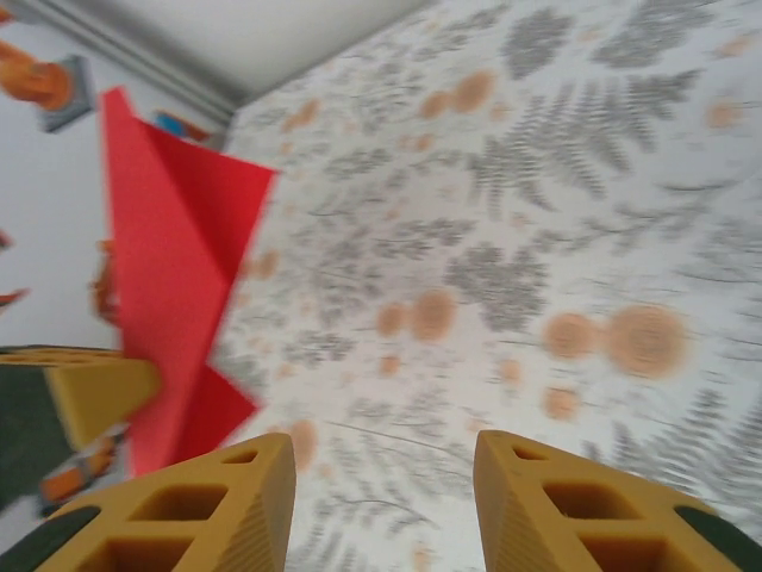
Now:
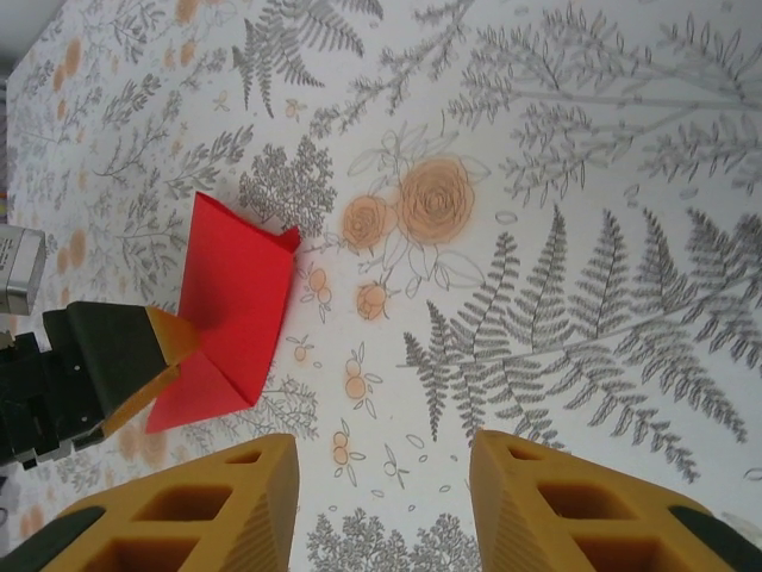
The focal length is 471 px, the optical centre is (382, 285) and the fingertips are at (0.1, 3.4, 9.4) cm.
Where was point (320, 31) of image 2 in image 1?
[563, 168]
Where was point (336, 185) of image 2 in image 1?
[547, 296]
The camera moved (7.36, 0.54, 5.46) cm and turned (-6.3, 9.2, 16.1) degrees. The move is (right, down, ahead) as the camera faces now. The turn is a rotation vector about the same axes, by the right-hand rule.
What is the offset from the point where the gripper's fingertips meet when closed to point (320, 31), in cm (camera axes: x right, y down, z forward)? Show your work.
Same point in image 1: (563, 168)
Lens distortion: small
With the camera's turn undone = (563, 168) rotated by (6.3, -9.2, -16.1) degrees = (441, 82)
Disparity in x = 441 − 320 = 121 px
Pixels from centre = 441 − 382 = 59 px
Depth = (focal length × move right − pixels from centre × move ahead) ÷ disparity = (471 × 7.36 − 59 × 5.46) ÷ 121 = (3466.56 − 322.14) ÷ 121 = 3144.42 ÷ 121 = 26.0 cm
Right of the camera = (x − centre x) × depth ÷ focal length = (320 − 382) × 26.0 ÷ 471 = -3.4 cm
Down from the camera = (y − centre y) × depth ÷ focal length = (31 − 285) × 26.0 ÷ 471 = -14.0 cm
From the fingertips = (right, down, depth) − fingertips = (-3.4, -14.0, 26.0) − (0.1, 3.4, 9.4) = (-3.5, -17.4, 16.6) cm
Between the fingers? no
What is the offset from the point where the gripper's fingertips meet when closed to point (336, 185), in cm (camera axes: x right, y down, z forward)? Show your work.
Same point in image 1: (547, 296)
Lens distortion: small
With the camera's turn undone = (547, 296) rotated by (6.3, -9.2, -16.1) degrees = (457, 211)
Disparity in x = 457 − 336 = 121 px
Pixels from centre = 457 − 382 = 75 px
Depth = (focal length × move right − pixels from centre × move ahead) ÷ disparity = (471 × 7.36 − 75 × 5.46) ÷ 121 = (3466.56 − 409.5) ÷ 121 = 3057.06 ÷ 121 = 25.3 cm
Right of the camera = (x − centre x) × depth ÷ focal length = (336 − 382) × 25.3 ÷ 471 = -2.5 cm
Down from the camera = (y − centre y) × depth ÷ focal length = (185 − 285) × 25.3 ÷ 471 = -5.4 cm
From the fingertips = (right, down, depth) − fingertips = (-2.5, -5.4, 25.3) − (0.1, 3.4, 9.4) = (-2.6, -8.8, 15.9) cm
Between the fingers? no
